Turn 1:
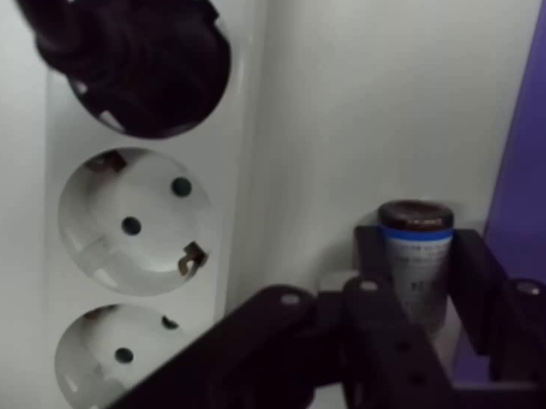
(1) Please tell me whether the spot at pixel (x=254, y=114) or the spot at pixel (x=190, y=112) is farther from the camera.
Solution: The spot at pixel (x=254, y=114), I'd say.
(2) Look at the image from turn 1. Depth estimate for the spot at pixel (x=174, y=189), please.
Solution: 15.8 cm.
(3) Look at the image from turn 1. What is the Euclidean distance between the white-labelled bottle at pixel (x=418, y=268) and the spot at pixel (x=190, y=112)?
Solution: Somewhere around 8.0 cm.
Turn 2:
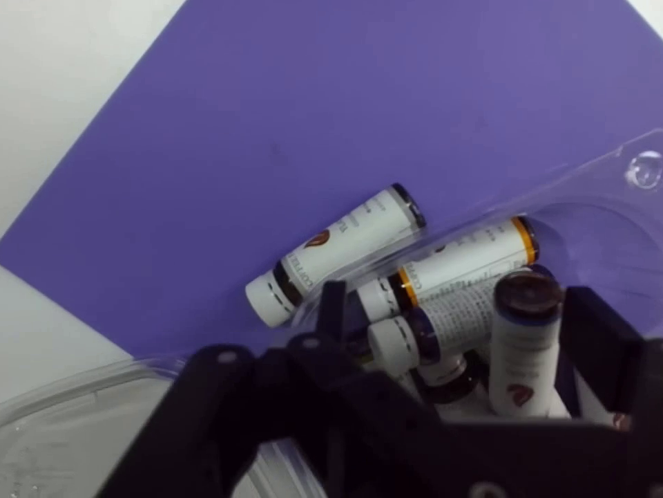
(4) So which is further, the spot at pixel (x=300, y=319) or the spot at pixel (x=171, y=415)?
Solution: The spot at pixel (x=300, y=319), by depth.
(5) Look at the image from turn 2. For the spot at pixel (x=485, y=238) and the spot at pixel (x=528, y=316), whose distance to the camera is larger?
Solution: That would be the spot at pixel (x=485, y=238).
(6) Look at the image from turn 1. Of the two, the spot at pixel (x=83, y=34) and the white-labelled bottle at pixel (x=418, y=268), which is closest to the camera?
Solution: It looks like the spot at pixel (x=83, y=34) is nearer.
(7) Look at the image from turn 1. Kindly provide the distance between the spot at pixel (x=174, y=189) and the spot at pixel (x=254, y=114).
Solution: Approximately 3.2 cm.
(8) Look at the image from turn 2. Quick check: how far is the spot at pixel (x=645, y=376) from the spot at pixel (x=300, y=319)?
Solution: That's roughly 14.3 cm.
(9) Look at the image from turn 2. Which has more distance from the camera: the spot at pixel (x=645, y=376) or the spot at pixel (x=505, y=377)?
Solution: The spot at pixel (x=505, y=377).
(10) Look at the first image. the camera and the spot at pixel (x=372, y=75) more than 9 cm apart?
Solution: yes
